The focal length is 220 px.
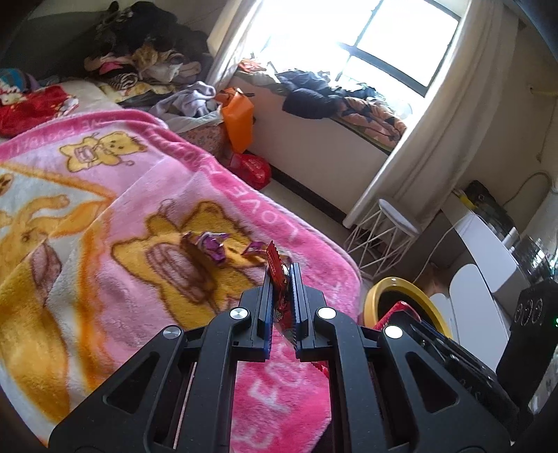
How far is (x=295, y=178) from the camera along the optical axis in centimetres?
163.7

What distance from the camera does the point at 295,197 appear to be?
1.646 m

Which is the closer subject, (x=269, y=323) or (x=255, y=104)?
(x=269, y=323)

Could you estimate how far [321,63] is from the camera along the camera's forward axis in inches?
68.39

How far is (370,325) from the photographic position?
0.264 metres

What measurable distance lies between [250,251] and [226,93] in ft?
4.737

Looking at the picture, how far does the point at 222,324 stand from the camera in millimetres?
71

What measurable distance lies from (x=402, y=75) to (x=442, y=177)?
47.58 inches

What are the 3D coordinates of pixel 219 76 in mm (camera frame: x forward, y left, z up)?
(1391, 476, 1168)

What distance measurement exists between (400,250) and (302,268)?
1.050 m

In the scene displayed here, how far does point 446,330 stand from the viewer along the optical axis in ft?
1.054

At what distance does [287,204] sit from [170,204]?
123.0 centimetres

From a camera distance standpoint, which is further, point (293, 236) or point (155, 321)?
point (293, 236)

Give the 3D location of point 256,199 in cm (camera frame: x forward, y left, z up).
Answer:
(41.9, 4.4, 4.4)

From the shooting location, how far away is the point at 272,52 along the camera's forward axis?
1666 millimetres

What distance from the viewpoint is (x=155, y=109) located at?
106.4 centimetres

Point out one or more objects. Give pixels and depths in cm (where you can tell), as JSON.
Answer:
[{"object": "pink bear blanket", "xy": [157, 195], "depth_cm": 30.1}, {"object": "red snack wrapper", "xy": [277, 267], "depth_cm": 11.2}, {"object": "window ledge", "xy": [314, 142]}]

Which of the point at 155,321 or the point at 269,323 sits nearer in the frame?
the point at 269,323
